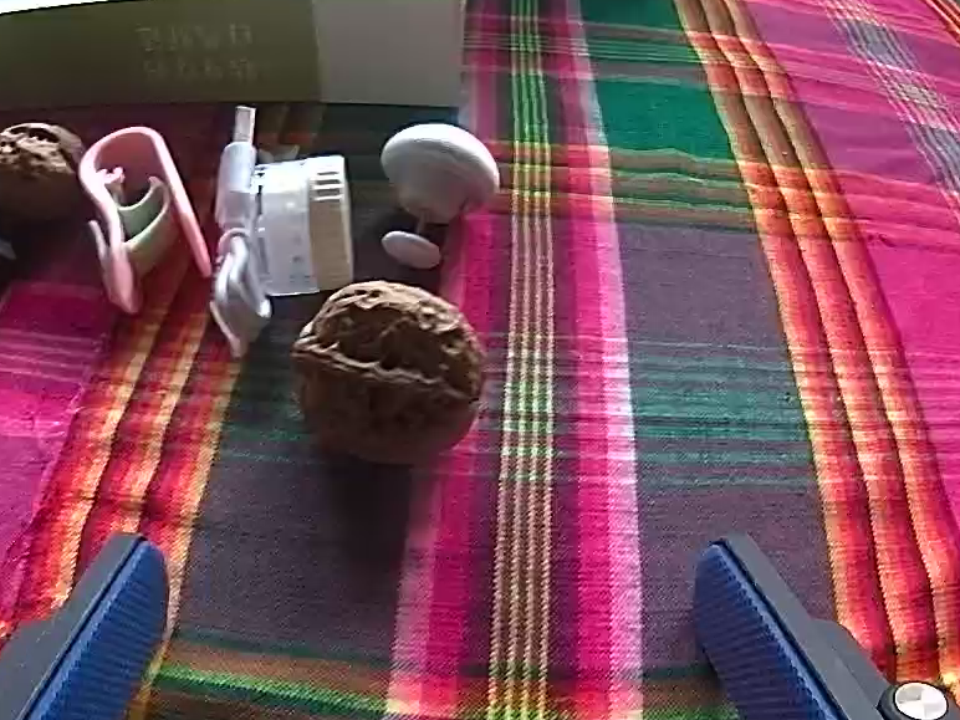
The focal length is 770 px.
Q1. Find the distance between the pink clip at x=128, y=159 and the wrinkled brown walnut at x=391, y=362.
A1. 3.7 inches.

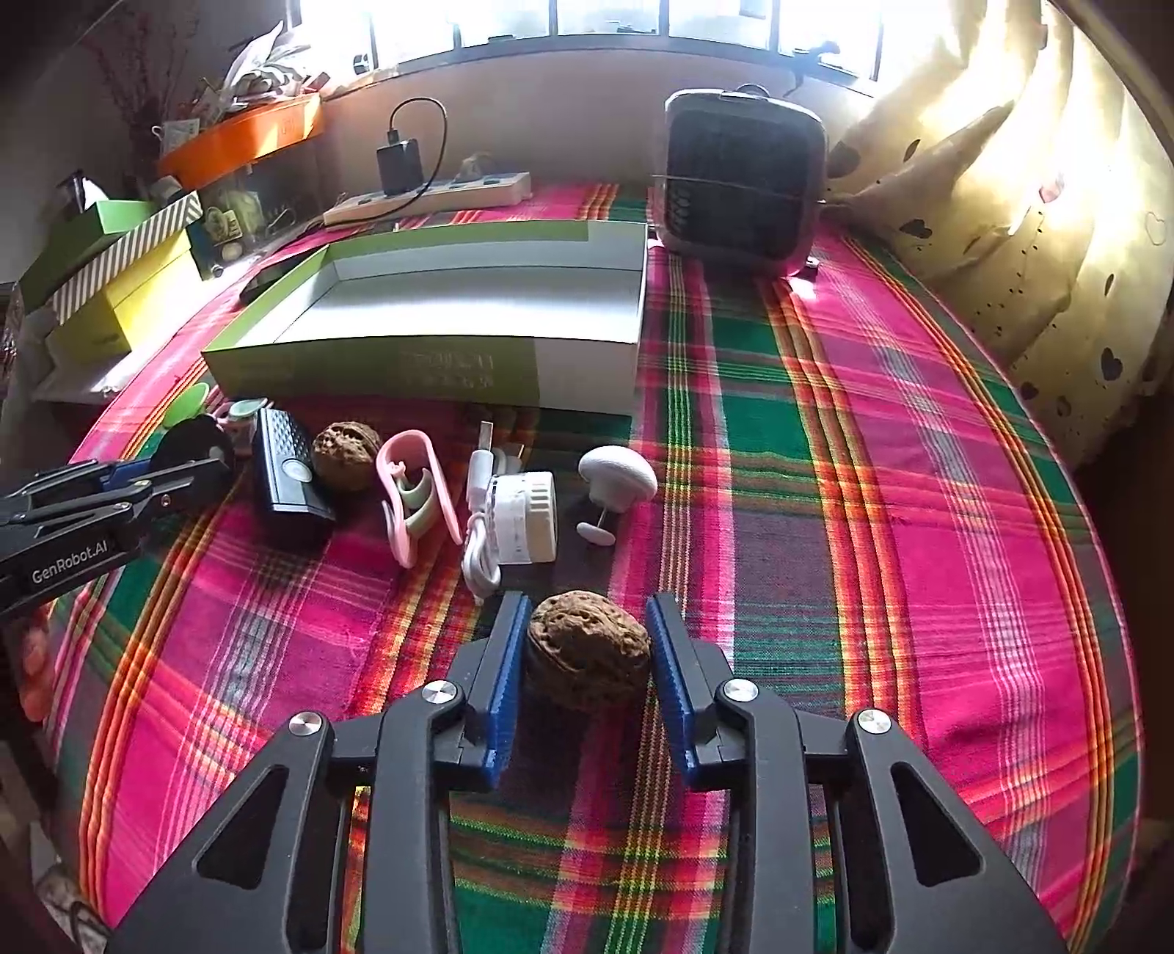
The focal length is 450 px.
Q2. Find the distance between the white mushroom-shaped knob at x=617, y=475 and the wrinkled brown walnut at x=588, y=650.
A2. 2.2 inches.

